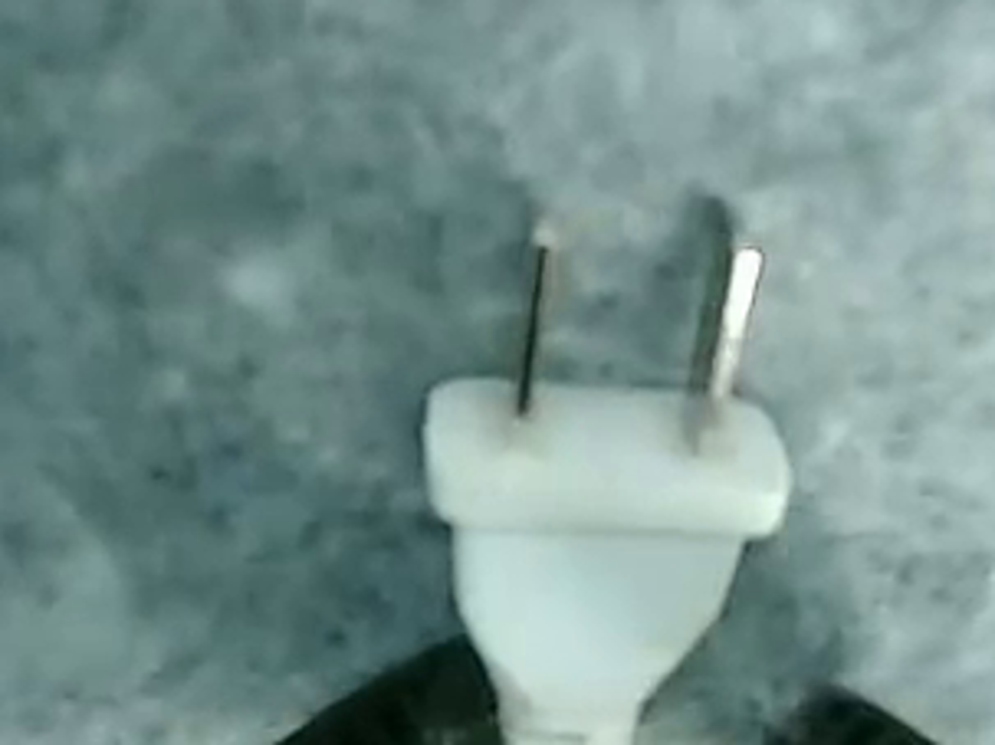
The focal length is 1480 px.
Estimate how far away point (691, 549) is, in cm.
11.8
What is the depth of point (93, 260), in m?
0.113
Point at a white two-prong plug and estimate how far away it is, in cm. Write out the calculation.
Pixel: (602, 510)
Endpoints: (453, 569), (778, 524)
Size in pixels = √((778 − 453)² + (569 − 524)²) = 328 px
Real size ≈ 2.6 cm
Distance from the camera = focal length × real size / size in pixels = 1480 × 2.6 / 328 = 11.7 cm
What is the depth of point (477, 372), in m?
0.117
